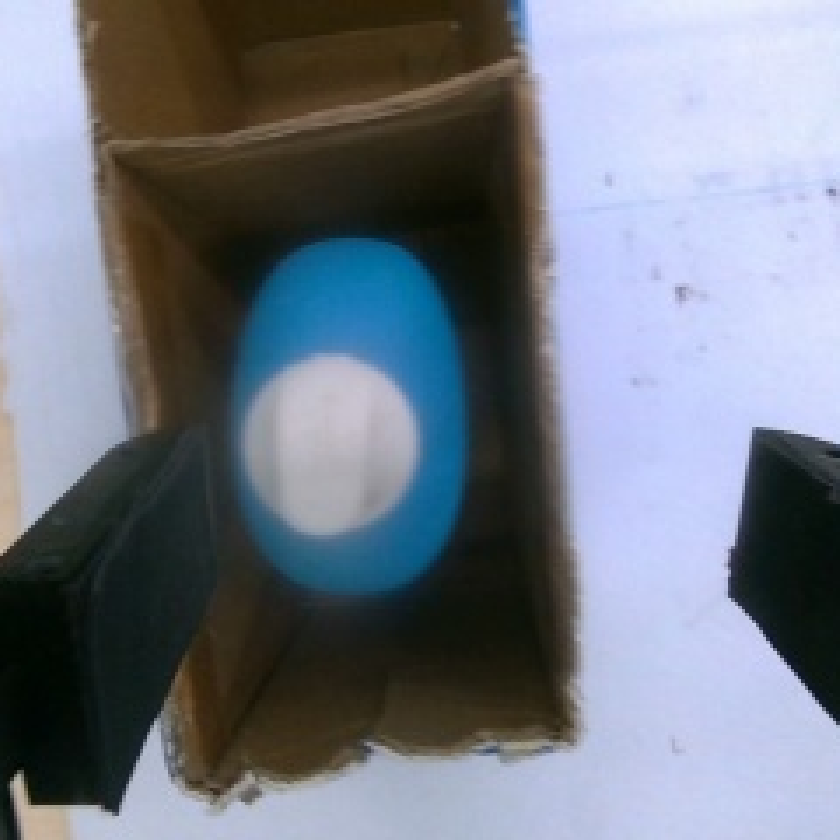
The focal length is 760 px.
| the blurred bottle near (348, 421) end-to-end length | 7.9 cm |
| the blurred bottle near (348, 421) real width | 5.0 cm |
